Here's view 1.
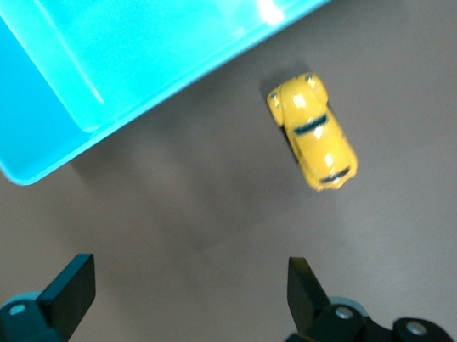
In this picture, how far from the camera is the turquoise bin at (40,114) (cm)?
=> 28.9
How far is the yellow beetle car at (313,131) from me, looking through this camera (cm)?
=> 27.0
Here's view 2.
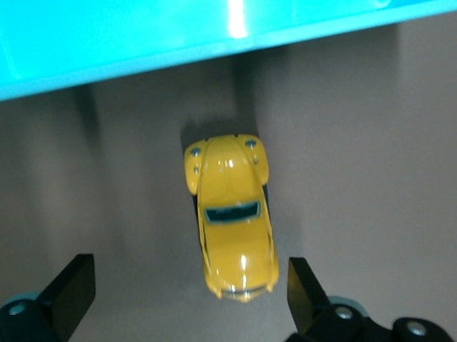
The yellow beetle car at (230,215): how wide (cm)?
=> 3.9
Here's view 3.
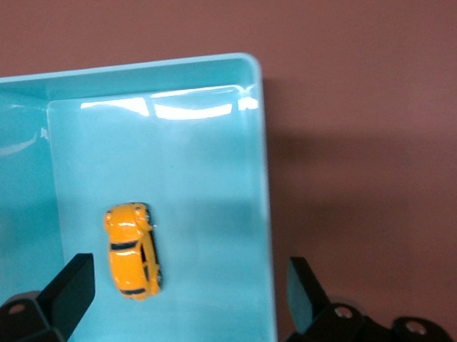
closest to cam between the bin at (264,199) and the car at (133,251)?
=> bin
